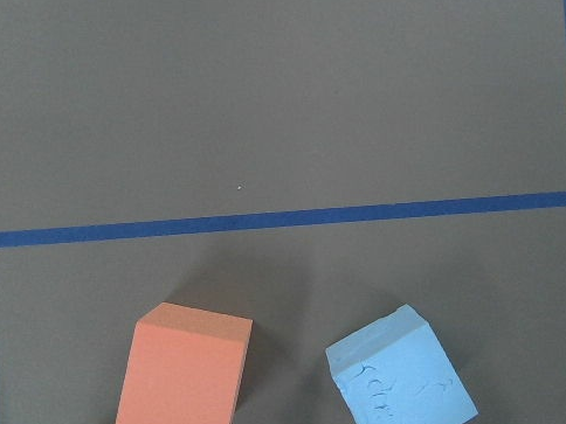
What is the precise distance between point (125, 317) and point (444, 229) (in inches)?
8.53

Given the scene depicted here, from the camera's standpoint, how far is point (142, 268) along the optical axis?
35.9cm

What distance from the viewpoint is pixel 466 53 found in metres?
0.35

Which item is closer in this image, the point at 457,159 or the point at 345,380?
the point at 345,380

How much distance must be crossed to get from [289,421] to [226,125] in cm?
19.8

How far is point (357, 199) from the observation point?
0.36 m

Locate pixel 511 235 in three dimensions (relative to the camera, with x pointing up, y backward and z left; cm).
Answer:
(-1.6, -35.6, -15.3)

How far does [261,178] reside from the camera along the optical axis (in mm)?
357

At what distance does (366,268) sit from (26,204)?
0.736 feet

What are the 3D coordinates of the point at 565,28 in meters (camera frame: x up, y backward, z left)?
(0.124, -0.353, -0.191)

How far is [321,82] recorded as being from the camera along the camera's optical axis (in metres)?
0.35

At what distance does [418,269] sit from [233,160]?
0.465 ft

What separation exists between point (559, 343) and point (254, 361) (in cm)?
20.4

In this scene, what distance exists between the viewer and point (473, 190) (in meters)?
0.36

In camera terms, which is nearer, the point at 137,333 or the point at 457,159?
the point at 137,333

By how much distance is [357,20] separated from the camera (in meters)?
0.35

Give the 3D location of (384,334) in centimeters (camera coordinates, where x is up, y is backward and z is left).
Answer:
(-7.3, -32.4, -6.0)

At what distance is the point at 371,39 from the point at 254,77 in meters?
0.08

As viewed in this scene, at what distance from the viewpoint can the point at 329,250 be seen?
35.8 centimetres

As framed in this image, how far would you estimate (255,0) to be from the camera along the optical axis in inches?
13.96
